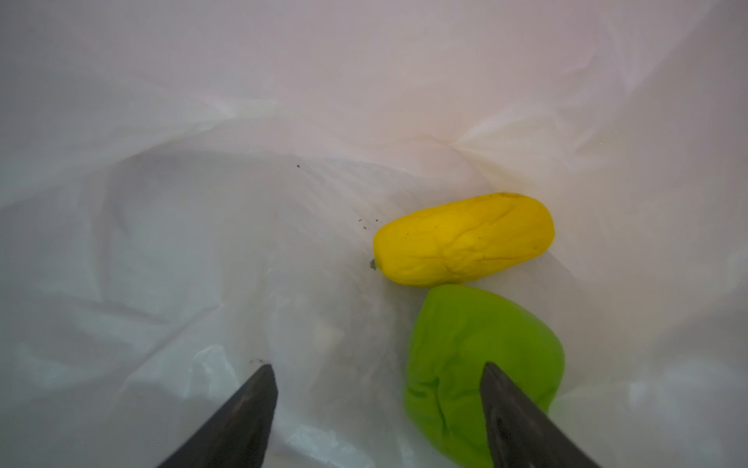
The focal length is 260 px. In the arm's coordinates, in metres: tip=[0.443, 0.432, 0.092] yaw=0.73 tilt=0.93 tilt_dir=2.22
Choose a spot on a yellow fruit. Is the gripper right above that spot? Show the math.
Yellow fruit: at (464, 239)
Going straight down, the gripper lands at: (360, 372)
Offset right in the image ~ 0.058 m
Offset up in the image ~ 0.066 m
Image right, in the arm's axes = (cos(yaw), sin(yaw)) = (cos(0.73), sin(0.73)) = (0.745, 0.667)
Image up, in the arm's axes = (-sin(yaw), cos(yaw)) = (-0.667, 0.745)
Move = offset right * image right + offset up * image up = 0.058 * (0.745, 0.667) + 0.066 * (-0.667, 0.745) = (-0.001, 0.088) m
Goal = tip + move = (0.443, 0.432) + (-0.001, 0.088) = (0.442, 0.520) m
Length of the move = sqrt((-0.001)**2 + 0.088**2) = 0.088 m
Lined up (within 0.02 m)? 0.088 >= 0.02, so no
